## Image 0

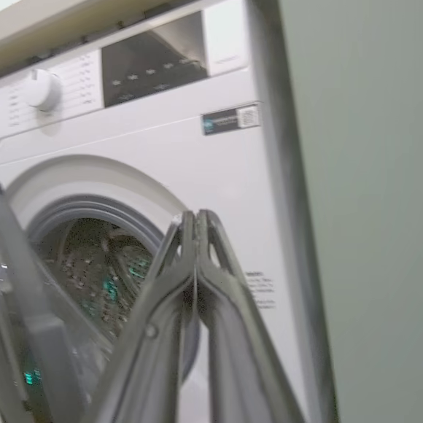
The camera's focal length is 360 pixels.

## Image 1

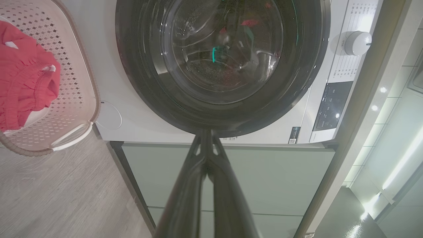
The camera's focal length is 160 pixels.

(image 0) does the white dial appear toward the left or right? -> left
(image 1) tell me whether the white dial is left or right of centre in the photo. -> right
